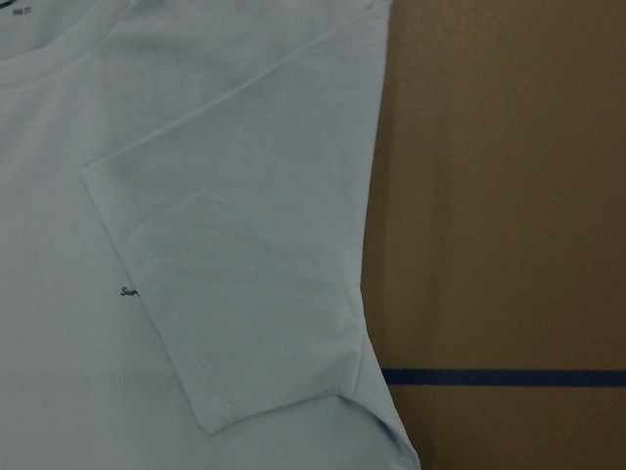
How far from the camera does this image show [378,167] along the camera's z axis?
0.888 feet

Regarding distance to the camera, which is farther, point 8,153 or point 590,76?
point 8,153

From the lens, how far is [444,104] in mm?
268

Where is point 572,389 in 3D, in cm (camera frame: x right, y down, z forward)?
(15.0, 9.1, 26.2)

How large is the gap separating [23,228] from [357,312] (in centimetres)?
21.4

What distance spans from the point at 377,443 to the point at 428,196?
0.15 meters

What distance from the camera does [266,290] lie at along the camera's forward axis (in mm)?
272

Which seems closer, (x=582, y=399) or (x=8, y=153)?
(x=582, y=399)

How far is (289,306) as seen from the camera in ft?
0.89

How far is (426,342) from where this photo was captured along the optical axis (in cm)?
26.8

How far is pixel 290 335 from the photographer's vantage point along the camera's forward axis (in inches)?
10.65

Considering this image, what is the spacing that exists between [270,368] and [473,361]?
120mm

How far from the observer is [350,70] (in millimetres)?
270

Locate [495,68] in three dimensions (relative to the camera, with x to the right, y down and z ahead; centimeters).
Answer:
(10.7, -9.7, 26.6)

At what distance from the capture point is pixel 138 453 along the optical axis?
0.28 meters

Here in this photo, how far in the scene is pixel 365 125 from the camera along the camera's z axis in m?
0.27

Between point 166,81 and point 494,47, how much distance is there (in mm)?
198

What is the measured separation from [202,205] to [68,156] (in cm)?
9.1

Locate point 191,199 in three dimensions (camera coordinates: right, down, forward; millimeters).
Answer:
(-75, -21, 276)

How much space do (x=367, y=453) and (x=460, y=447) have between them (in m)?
0.06
